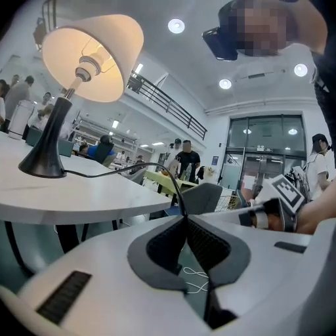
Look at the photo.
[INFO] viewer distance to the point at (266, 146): 2.45 m
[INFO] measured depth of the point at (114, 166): 3.30 m
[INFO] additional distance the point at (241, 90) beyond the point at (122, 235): 2.54 m
